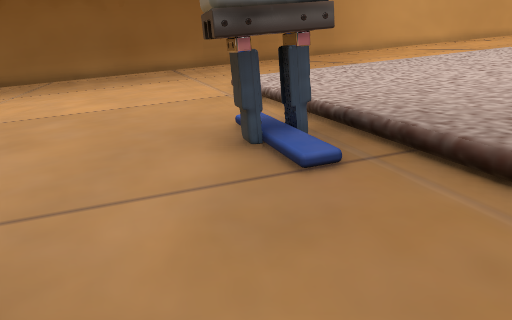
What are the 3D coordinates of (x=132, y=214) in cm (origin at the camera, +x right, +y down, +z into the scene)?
(-6.4, 2.8, 21.3)

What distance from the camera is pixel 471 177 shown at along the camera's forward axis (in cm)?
22.2

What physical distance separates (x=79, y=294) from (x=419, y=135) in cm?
21.9

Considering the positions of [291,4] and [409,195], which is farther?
[291,4]

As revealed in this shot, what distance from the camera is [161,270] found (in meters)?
0.157

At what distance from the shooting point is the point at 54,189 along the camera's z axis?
26.4cm

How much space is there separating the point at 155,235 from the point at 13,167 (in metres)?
0.208

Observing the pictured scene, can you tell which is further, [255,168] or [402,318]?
[255,168]

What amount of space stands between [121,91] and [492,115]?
76.1 cm

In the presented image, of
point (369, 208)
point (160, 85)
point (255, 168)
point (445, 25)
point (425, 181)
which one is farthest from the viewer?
point (445, 25)

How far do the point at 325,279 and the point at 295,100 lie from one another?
210 millimetres

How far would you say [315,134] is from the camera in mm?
349

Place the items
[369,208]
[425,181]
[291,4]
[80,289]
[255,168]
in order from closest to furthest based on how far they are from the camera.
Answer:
[80,289]
[369,208]
[425,181]
[255,168]
[291,4]

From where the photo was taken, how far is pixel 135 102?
67.2 centimetres

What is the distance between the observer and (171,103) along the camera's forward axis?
0.622m

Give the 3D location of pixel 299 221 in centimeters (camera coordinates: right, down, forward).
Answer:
(2.0, 2.8, 18.8)

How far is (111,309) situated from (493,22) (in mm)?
2228

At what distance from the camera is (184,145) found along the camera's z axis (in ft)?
1.151

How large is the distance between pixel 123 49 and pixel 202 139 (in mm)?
1256

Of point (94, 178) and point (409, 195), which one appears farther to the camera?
point (94, 178)

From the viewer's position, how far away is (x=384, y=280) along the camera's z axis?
138 millimetres

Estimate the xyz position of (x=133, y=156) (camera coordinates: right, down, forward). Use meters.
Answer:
(-0.099, -0.003, 0.329)

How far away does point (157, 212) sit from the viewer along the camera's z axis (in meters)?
0.212
